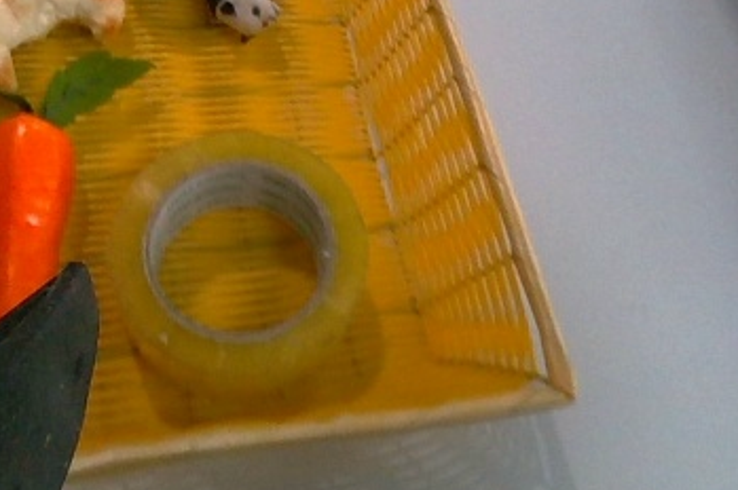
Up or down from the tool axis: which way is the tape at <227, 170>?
Down

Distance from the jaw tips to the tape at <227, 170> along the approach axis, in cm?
Around 23.7 cm

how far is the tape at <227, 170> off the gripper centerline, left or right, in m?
Left by 0.063 m

